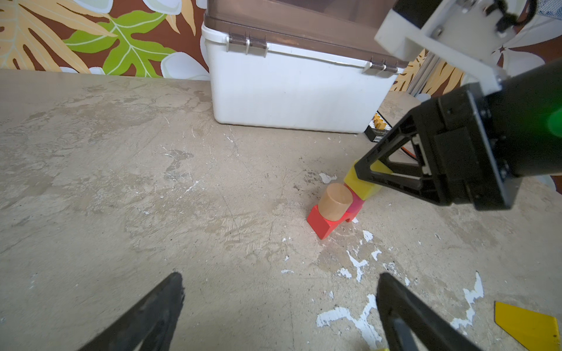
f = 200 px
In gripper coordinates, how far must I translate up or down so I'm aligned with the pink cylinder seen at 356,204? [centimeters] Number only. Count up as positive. -4.3
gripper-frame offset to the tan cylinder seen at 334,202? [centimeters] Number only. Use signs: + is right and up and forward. (+5.8, -2.8, +10.6)
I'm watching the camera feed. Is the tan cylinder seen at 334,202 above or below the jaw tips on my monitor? Above.
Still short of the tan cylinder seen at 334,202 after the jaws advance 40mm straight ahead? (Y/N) Y.
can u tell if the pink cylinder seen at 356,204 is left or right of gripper right
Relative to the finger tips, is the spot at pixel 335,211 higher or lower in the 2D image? Higher.
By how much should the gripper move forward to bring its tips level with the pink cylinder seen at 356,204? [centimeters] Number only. 12.4
